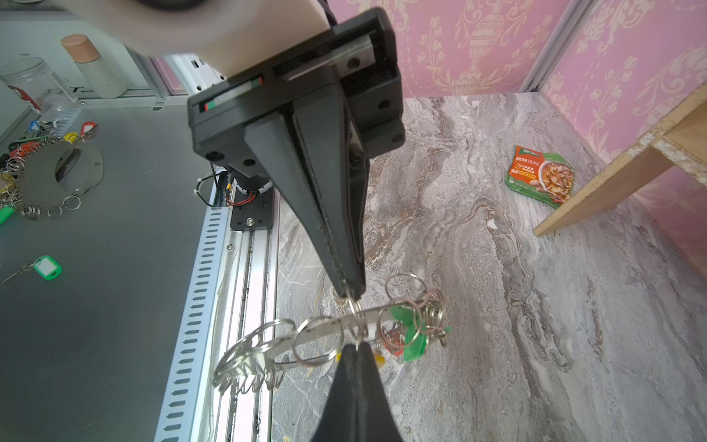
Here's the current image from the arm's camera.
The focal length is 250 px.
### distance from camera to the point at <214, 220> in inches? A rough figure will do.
It's about 17 inches away.

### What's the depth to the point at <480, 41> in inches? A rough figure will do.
Close to 25 inches.

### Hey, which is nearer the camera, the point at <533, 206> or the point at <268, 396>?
That would be the point at <268, 396>.

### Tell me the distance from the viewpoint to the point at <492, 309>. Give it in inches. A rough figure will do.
15 inches, roughly.

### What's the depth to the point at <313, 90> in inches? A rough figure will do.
It's 4 inches away.

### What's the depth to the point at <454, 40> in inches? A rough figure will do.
About 25 inches from the camera.

